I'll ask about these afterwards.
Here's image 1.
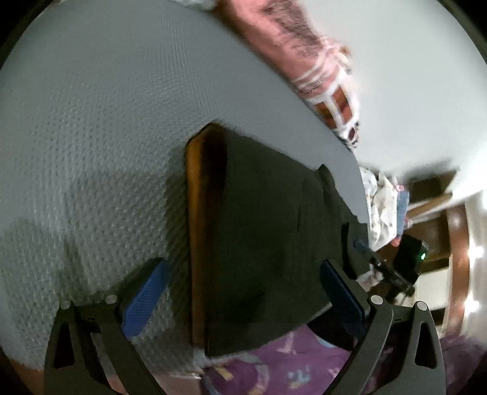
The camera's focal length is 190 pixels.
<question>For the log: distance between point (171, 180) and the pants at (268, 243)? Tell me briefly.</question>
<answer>About 0.085m, straight-line.</answer>
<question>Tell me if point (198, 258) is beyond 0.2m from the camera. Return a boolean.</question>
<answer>False</answer>
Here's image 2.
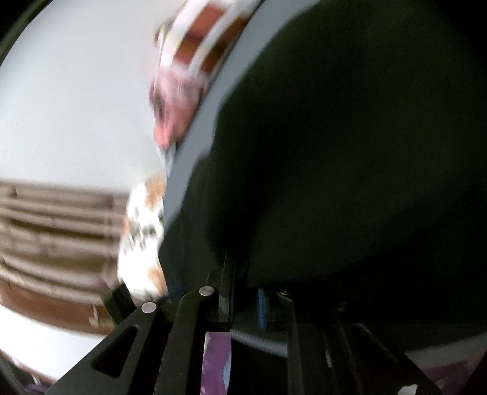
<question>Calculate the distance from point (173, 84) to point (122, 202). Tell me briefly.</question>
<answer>Looks like 0.983m.</answer>
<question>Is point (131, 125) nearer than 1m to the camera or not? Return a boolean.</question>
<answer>True</answer>
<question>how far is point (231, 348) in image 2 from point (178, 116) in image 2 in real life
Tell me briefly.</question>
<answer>Somewhere around 0.532m.</answer>
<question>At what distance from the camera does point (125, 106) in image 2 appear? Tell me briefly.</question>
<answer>0.546m, roughly.</answer>
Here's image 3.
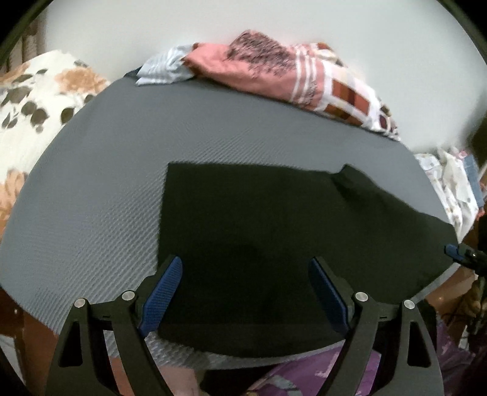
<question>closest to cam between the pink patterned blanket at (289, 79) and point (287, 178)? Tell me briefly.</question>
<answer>It looks like point (287, 178) is nearer.</answer>
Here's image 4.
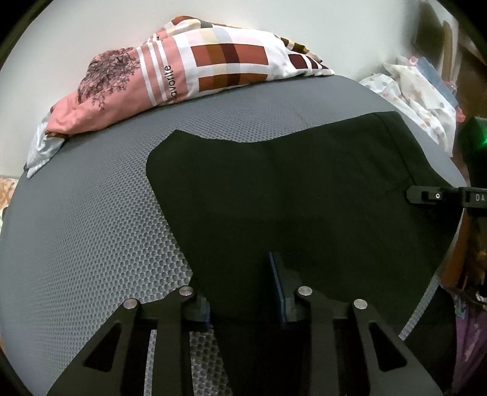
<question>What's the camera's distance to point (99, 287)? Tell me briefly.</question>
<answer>Around 0.125m.</answer>
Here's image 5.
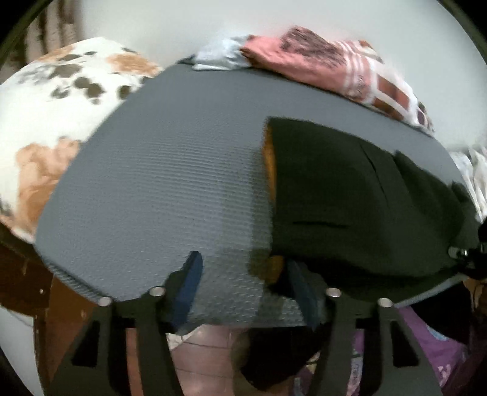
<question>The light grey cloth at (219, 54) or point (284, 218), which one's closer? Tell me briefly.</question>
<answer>The closer one is point (284, 218).</answer>
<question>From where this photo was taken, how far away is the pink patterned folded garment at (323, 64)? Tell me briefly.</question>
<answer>Its depth is about 0.332m.</answer>
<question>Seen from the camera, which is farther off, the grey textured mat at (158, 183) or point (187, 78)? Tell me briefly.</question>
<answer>Point (187, 78) lies farther out.</answer>
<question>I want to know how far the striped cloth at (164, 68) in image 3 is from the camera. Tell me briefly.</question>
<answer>Maybe 0.336m.</answer>
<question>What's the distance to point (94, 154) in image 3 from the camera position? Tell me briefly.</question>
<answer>It's 0.209m away.</answer>
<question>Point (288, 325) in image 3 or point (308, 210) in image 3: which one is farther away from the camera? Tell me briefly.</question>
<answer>Point (308, 210) in image 3 is the more distant one.</answer>
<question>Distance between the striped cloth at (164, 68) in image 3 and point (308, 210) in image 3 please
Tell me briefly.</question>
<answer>Estimated: 0.449m.</answer>
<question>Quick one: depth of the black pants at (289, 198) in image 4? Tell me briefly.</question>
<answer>That's 0.149m.</answer>
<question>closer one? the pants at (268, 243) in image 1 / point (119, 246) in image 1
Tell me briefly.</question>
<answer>Point (119, 246) in image 1 is in front.</answer>
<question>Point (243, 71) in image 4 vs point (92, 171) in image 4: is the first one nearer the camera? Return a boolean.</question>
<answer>False</answer>
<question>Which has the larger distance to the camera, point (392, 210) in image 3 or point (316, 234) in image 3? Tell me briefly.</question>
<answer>Point (392, 210) in image 3 sits farther back.</answer>
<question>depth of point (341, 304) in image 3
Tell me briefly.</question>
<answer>Point (341, 304) in image 3 sits about 0.066m away.</answer>
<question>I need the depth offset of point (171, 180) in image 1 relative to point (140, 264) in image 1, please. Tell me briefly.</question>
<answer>Roughly 0.030m farther from the camera.</answer>
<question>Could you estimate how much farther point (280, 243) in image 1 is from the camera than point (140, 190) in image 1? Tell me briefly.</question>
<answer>My estimate is 0.035m.</answer>
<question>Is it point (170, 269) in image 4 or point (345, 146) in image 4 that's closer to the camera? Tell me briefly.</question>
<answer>point (170, 269) in image 4</answer>
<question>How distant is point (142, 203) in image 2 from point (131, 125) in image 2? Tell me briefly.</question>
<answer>I'd say 0.403m.</answer>
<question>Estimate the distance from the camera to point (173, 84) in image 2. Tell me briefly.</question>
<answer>Somewhere near 0.361m.</answer>
